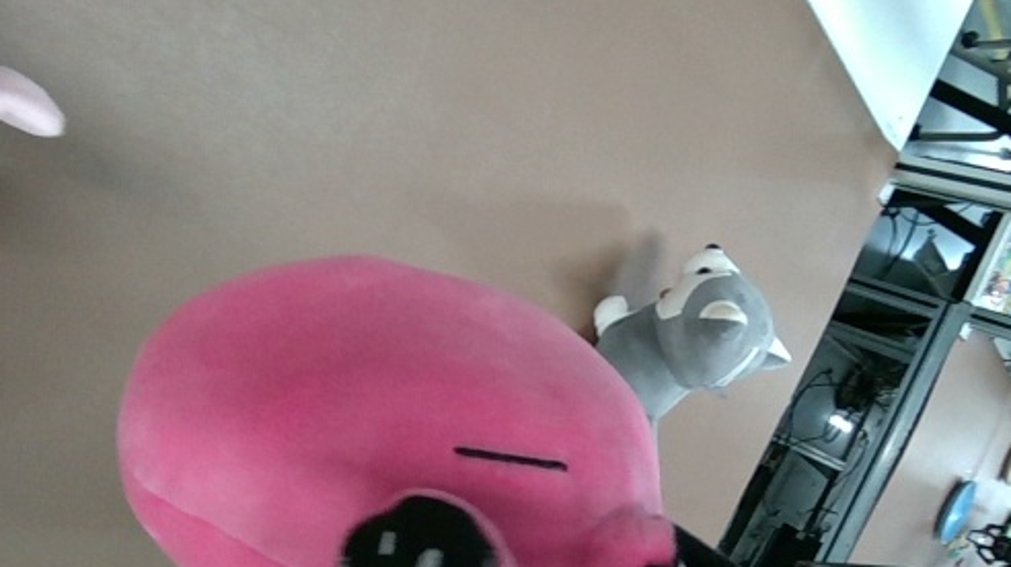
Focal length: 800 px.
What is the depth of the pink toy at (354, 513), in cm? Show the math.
Real size ≈ 16.6 cm
Opposite edges: (164, 546), (656, 463)
Size in pixels = √((656 - 164)² + (546 - 463)²) = 499 px
Distance = focal length · real size / size in pixels = 800 · 16.6 / 499 = 26.6 cm
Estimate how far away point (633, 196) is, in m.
0.76
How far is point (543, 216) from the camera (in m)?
0.68
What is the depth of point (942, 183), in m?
1.16
